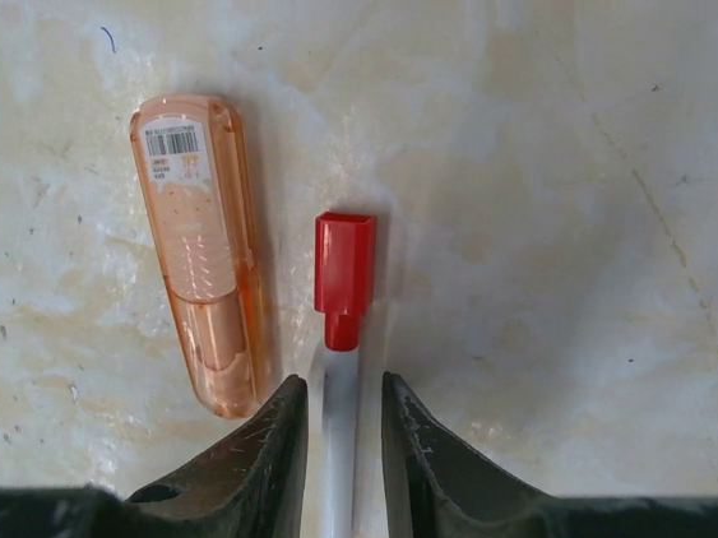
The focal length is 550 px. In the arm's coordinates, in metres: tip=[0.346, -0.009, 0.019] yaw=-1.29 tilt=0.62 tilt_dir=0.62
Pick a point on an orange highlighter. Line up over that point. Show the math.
Orange highlighter: pixel (202, 250)
Where the gripper would land: (345, 385)
Error right in the image ≈ -0.034 m
Error up in the image ≈ 0.037 m
Image right, in the arm's axes = (cos(yaw), sin(yaw)) = (cos(-1.29), sin(-1.29)) = (0.277, -0.961)
Image up, in the arm's axes = (-sin(yaw), cos(yaw)) = (0.961, 0.277)
Move = error right * image right + error up * image up = -0.034 * (0.277, -0.961) + 0.037 * (0.961, 0.277) = (0.026, 0.043) m
Target = tip + move = (0.346, -0.009) + (0.026, 0.043) = (0.372, 0.034) m
Distance to move = sqrt(0.026^2 + 0.043^2) = 0.050 m
Already lined up (within 0.02 m)? 0.050 >= 0.02, so no
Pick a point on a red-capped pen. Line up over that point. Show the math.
Red-capped pen: pixel (338, 446)
Where the gripper would land: (345, 385)
Error right in the image ≈ -0.001 m
Error up in the image ≈ -0.017 m
Image right, in the arm's axes = (cos(yaw), sin(yaw)) = (cos(-1.29), sin(-1.29)) = (0.277, -0.961)
Image up, in the arm's axes = (-sin(yaw), cos(yaw)) = (0.961, 0.277)
Move = error right * image right + error up * image up = -0.001 * (0.277, -0.961) + (-0.017) * (0.961, 0.277) = (-0.017, -0.004) m
Target = tip + move = (0.346, -0.009) + (-0.017, -0.004) = (0.329, -0.013) m
Distance to move = sqrt((-0.017)^2 + (-0.004)^2) = 0.017 m
Already lined up (within 0.02 m)? 0.017 < 0.02, so yes
